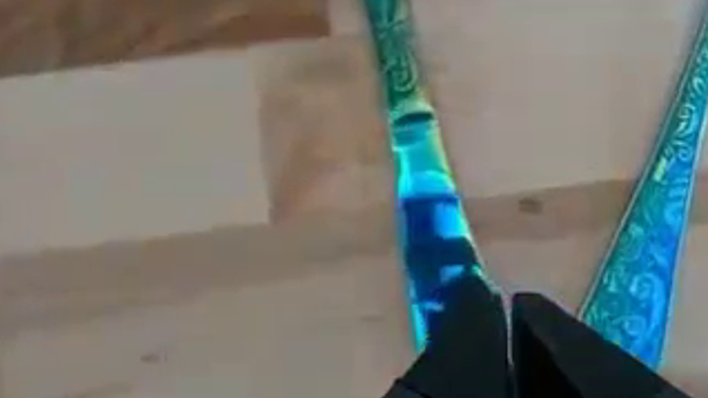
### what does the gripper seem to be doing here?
it seems to be reaching for or picking up one of the shiny utensil-like things on the wooden surface.

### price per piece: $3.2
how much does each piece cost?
each piece costs $3.2.

### Looking at this photo, what's the depth of the surface at column 121, row 381? Answer in inches. No need to be exact. Leave out the unit.
7

### Which of the surface at column 584, row 272 and the surface at column 459, row 394 is at the greater distance from the camera?
surface at column 584, row 272

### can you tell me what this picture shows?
a black gripper is over a light wooden surface with two shiny blue-green patterned handles that look like cutlery.

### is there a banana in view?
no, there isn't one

### What's nearer the camera in this picture, the spot at pixel column 392, row 98 or the surface at column 579, row 336?
surface at column 579, row 336

